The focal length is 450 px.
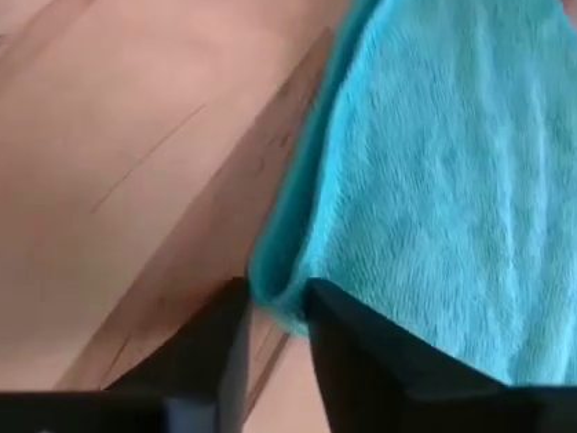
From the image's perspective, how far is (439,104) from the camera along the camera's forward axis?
0.151 m

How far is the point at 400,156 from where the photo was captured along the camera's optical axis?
0.142 m

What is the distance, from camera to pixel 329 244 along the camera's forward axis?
128 millimetres

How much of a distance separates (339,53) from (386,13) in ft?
0.077

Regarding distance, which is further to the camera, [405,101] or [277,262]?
[405,101]

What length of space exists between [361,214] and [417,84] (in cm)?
4.7

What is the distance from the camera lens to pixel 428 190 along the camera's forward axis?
14.7 centimetres

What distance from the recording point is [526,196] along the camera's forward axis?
16.9 cm

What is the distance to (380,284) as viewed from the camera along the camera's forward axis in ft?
0.441

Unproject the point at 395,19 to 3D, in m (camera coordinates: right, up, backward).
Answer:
(0.033, 0.061, -0.143)

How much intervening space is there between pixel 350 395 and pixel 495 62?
0.435ft

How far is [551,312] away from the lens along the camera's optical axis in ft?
0.566

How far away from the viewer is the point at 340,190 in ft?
0.429

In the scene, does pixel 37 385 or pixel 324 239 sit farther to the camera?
pixel 324 239

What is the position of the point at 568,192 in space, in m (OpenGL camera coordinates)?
(0.104, 0.009, -0.181)

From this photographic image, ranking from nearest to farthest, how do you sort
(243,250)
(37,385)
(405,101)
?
(37,385)
(243,250)
(405,101)

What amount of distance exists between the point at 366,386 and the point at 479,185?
0.107 metres

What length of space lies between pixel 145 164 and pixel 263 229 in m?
0.035

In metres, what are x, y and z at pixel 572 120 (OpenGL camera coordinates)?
(0.106, 0.036, -0.182)

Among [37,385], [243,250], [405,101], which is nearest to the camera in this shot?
[37,385]

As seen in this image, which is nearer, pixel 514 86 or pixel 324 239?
pixel 324 239

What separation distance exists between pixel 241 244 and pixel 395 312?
0.180 feet

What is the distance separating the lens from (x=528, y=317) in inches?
6.54
